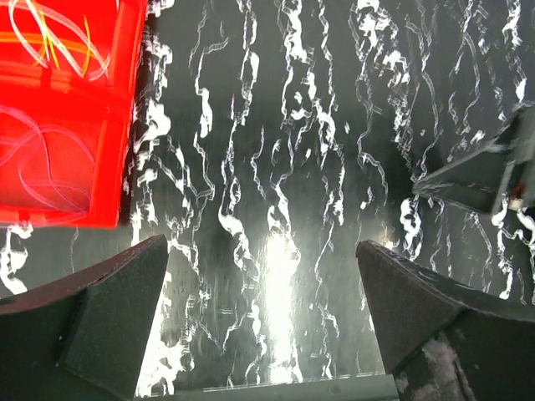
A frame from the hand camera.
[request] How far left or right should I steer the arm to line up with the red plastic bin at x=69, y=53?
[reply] left by 21.2 cm
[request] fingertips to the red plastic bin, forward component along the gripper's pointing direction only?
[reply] roughly 26.1 cm
